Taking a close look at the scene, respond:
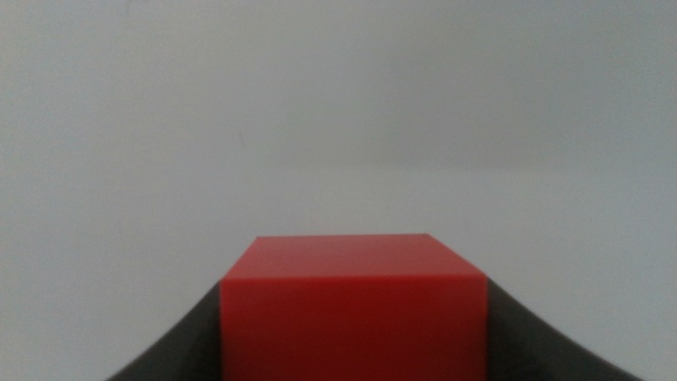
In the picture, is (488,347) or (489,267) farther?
(489,267)

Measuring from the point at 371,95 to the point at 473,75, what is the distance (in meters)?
0.04

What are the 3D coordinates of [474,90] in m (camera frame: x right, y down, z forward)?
(0.059, -0.044, 0.210)

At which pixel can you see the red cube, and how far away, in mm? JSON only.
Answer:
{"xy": [352, 307], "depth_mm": 102}

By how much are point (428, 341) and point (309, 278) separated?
2.9 cm

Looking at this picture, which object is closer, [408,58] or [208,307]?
[208,307]

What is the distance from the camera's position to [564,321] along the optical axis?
21.2cm

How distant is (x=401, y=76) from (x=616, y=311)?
0.14 meters

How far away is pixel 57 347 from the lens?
0.665 feet

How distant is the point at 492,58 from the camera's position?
210 millimetres

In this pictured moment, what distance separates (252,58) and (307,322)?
0.449ft

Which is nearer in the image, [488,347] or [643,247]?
[488,347]

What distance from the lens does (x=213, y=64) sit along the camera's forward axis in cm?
20.4

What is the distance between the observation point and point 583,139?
212 mm

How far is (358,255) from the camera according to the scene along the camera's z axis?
0.455 ft

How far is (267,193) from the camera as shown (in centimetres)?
20.6

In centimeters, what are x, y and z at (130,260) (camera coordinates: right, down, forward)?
(-8.8, 3.0, 20.4)

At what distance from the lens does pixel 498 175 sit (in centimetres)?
21.0
